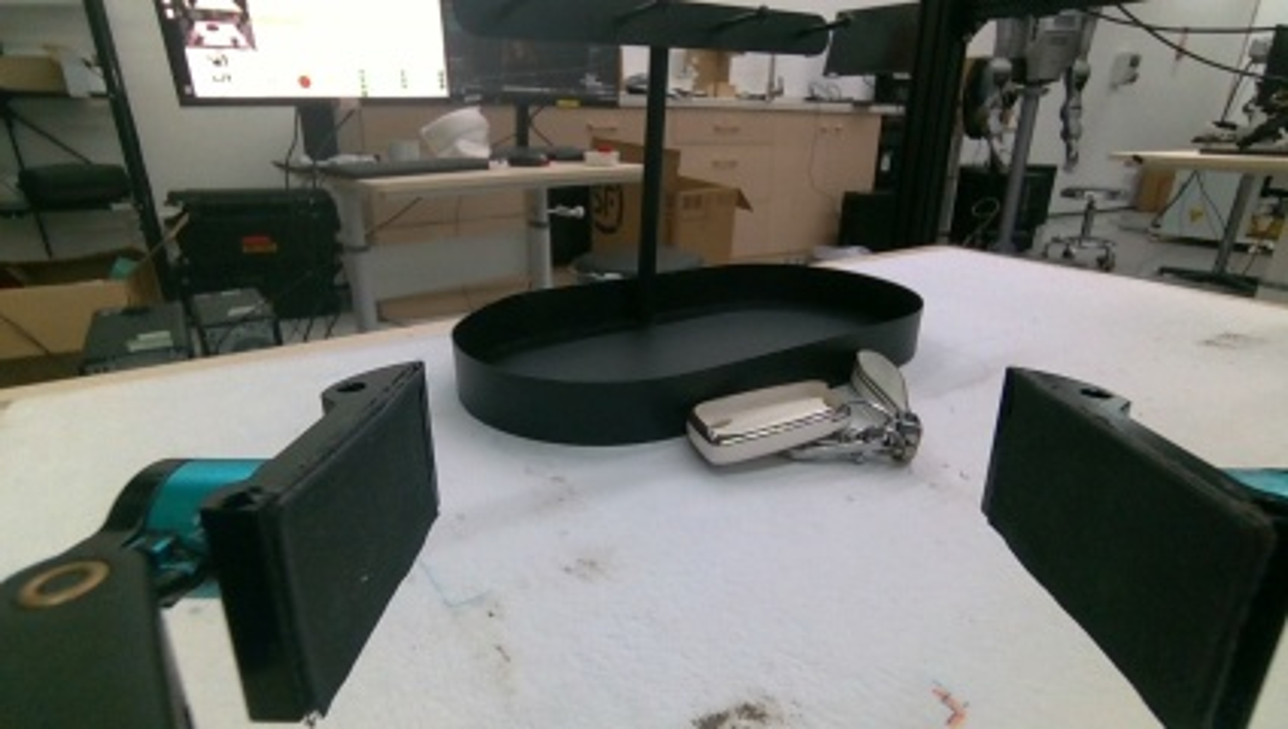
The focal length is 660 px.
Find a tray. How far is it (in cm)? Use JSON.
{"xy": [593, 359], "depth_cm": 38.6}
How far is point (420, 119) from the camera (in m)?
2.08
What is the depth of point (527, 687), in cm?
16.4
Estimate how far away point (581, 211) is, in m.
2.14
